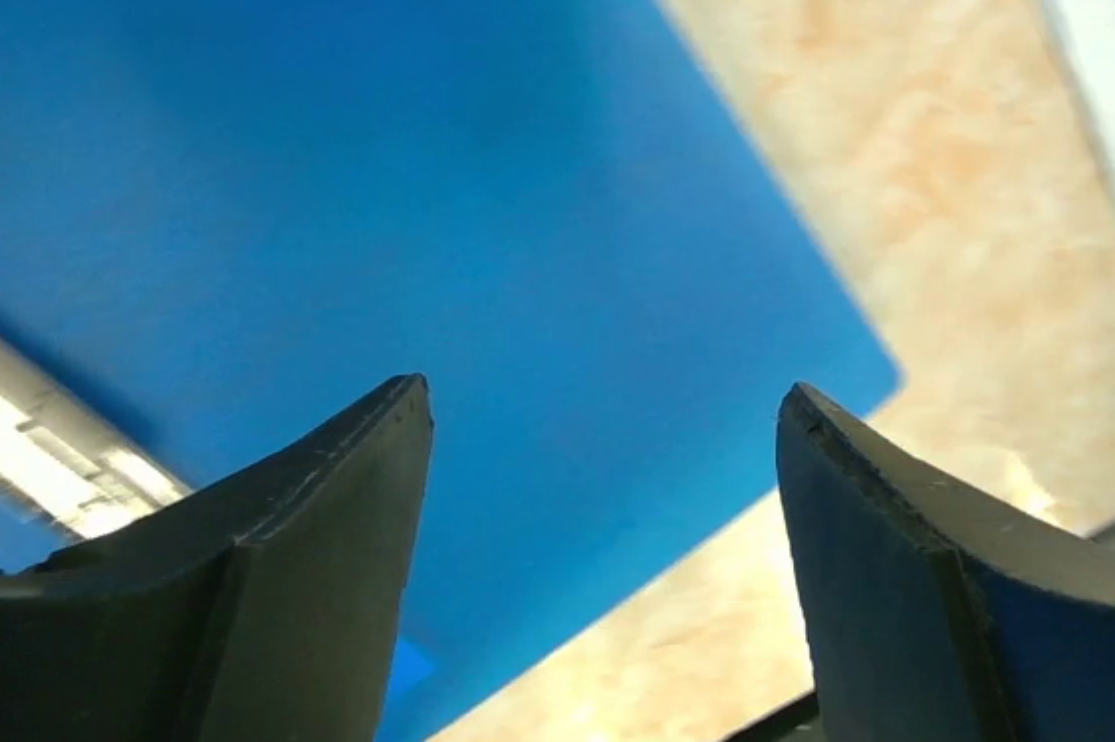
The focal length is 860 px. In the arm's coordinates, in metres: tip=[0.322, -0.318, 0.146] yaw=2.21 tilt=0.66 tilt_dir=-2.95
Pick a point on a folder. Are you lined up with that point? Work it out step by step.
Folder: at (237, 76)
Where the gripper would land if it went straight down: (460, 244)
Offset right in the picture ~ -0.060 m
Offset up in the picture ~ 0.052 m
Picture right, in the arm's axes = (cos(yaw), sin(yaw)) = (cos(2.21), sin(2.21)) = (-0.597, 0.803)
Picture up, in the arm's axes = (-sin(yaw), cos(yaw)) = (-0.803, -0.597)
Move = offset right * picture right + offset up * picture up = -0.060 * (-0.597, 0.803) + 0.052 * (-0.803, -0.597) = (-0.006, -0.079) m
Goal = tip + move = (0.322, -0.318) + (-0.006, -0.079) = (0.316, -0.397) m
Distance to move = sqrt((-0.006)**2 + (-0.079)**2) = 0.079 m
Lined up (within 0.02 m)? 0.079 >= 0.02, so no
